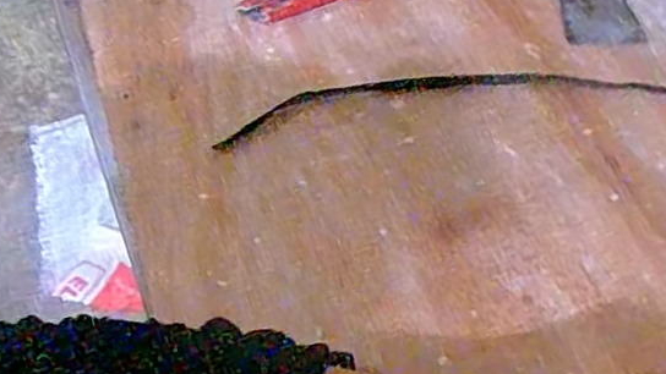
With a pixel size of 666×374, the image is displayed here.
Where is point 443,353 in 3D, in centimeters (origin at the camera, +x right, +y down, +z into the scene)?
(5.9, 8.9, 43.1)

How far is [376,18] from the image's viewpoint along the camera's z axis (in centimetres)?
58.9

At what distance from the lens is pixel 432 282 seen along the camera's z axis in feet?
1.51

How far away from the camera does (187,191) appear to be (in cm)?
49.4

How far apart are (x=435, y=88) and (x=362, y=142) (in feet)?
0.23

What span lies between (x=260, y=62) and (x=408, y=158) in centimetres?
13.3

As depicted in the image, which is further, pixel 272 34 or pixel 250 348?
pixel 272 34

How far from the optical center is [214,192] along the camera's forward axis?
1.617ft

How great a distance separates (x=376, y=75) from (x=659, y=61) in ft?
0.67

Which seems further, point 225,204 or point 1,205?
point 1,205

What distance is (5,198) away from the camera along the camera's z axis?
1.48m

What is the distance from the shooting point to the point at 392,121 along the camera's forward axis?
1.743 ft

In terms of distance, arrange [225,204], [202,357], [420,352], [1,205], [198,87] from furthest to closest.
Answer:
1. [1,205]
2. [198,87]
3. [225,204]
4. [420,352]
5. [202,357]

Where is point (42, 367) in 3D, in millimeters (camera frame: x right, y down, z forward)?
(-135, 83, 373)

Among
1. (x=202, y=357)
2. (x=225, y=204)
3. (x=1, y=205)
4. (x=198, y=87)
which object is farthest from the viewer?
(x=1, y=205)

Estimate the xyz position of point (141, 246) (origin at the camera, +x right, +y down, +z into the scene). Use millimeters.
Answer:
(-113, 35, 470)

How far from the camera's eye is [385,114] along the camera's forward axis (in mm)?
535

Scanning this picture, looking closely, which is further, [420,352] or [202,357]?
[420,352]

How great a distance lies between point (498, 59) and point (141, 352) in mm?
325

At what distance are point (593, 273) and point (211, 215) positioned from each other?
22.7 centimetres

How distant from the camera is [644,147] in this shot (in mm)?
523

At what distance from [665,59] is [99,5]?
42.5cm

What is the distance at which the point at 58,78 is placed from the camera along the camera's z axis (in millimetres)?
1671
